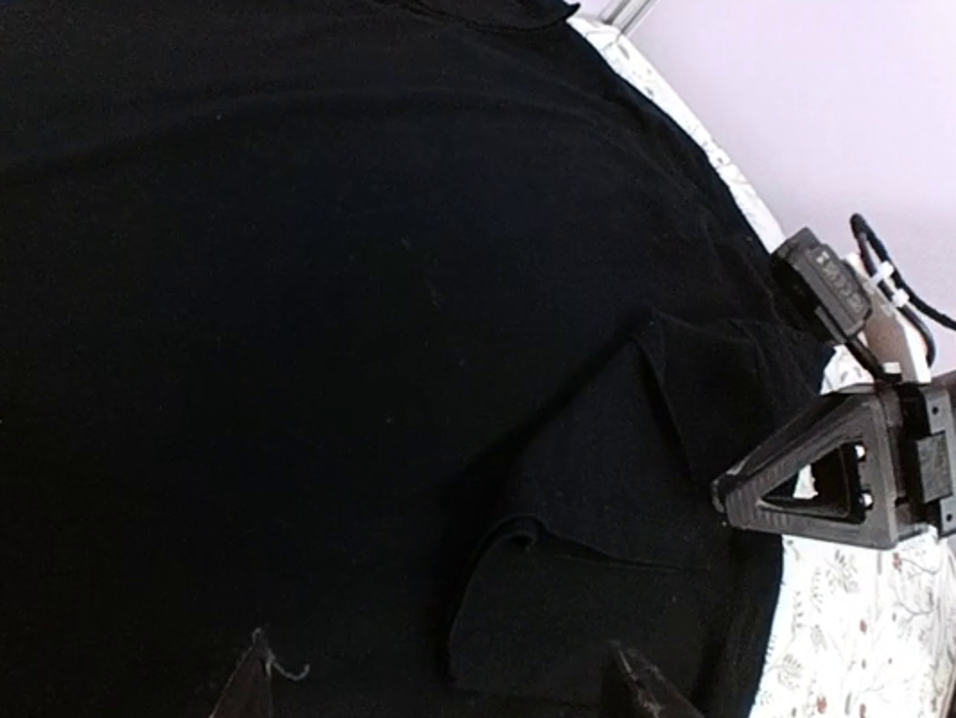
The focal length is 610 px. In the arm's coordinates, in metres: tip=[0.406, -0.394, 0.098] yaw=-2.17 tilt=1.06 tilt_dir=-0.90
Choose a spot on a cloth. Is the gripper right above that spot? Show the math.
Cloth: at (226, 306)
Going straight down, the gripper lands at: (296, 682)
Offset right in the image ≈ -0.039 m
Offset up in the image ≈ 0.124 m
Image right, in the arm's axes = (cos(yaw), sin(yaw)) = (cos(-2.17), sin(-2.17)) = (-0.564, -0.826)
Image up, in the arm's axes = (-sin(yaw), cos(yaw)) = (0.826, -0.564)
Move = offset right × image right + offset up × image up = -0.039 × (-0.564, -0.826) + 0.124 × (0.826, -0.564) = (0.124, -0.038) m
Goal = tip + move = (0.406, -0.394) + (0.124, -0.038) = (0.530, -0.432) m
Distance to move = √(0.124² + (-0.038)²) = 0.130 m
Lined up (within 0.02 m)? 0.130 ≥ 0.02, so no
